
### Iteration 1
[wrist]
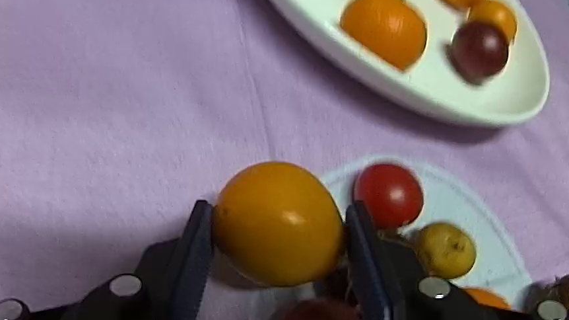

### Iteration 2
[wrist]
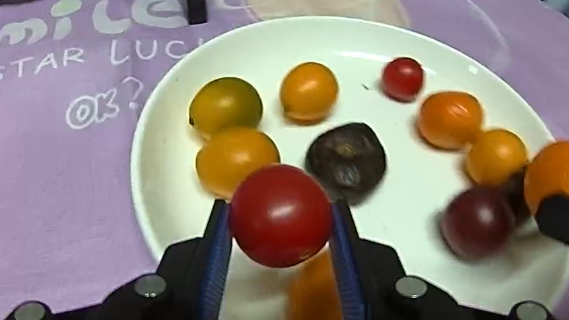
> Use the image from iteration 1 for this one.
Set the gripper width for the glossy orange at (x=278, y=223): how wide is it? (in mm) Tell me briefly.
Close to 36 millimeters.
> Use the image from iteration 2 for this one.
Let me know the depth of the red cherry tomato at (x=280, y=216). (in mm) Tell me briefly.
Around 109 millimeters.
